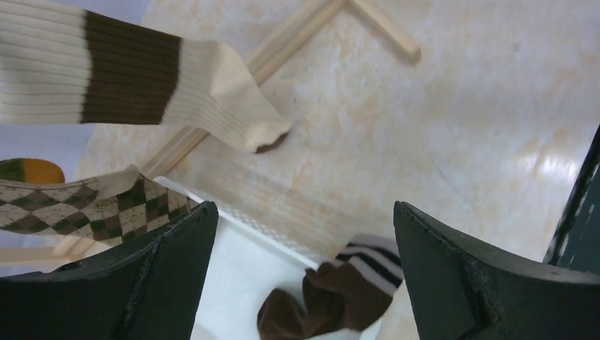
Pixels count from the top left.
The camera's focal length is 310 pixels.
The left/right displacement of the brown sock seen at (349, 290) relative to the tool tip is 0.035 m to the right.
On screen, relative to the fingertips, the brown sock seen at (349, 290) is lower.
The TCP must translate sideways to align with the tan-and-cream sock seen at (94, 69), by 0.133 m to the left.
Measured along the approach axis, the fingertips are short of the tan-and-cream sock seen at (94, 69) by 0.090 m.
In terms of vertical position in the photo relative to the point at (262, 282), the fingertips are further up.
